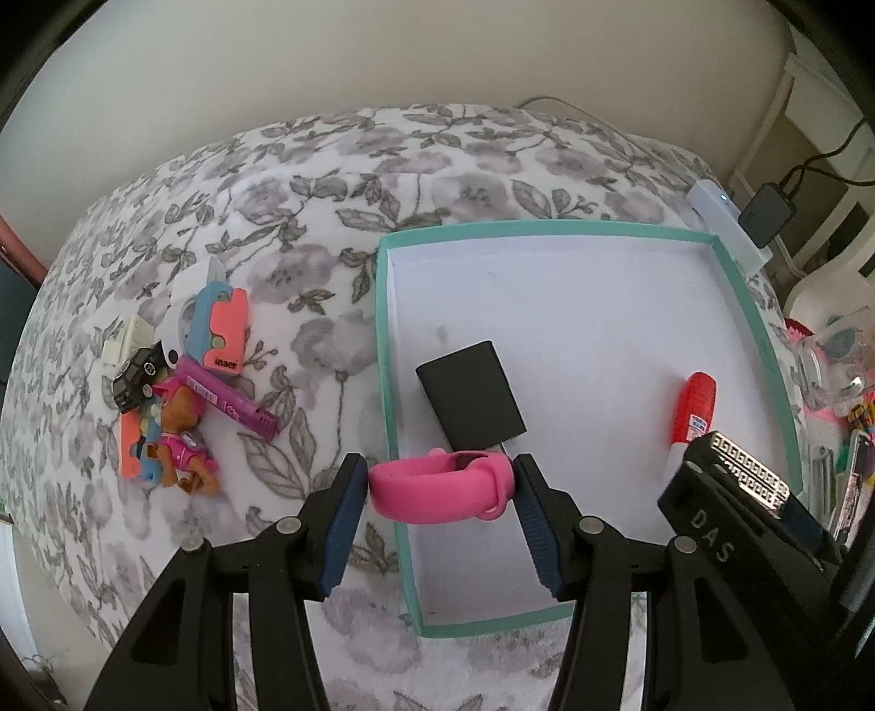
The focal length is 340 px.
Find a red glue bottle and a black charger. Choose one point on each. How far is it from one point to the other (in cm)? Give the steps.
Red glue bottle: at (693, 408), depth ~ 16.2 cm
Black charger: at (470, 402), depth ~ 16.2 cm
Gap across the image ~ 14.1 cm
Depth gap = 16.2 - 16.2 = 0.0 cm
Straight-line distance = sqrt(gap across the image**2 + depth gap**2) = sqrt(14.1**2 + 0.0**2) = 14.1 cm
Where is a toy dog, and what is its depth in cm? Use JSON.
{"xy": [183, 443], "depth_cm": 16.9}
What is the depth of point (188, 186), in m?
0.31
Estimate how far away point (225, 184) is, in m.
0.30
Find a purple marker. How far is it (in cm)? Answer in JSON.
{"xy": [229, 405], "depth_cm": 17.6}
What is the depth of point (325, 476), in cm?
18.2
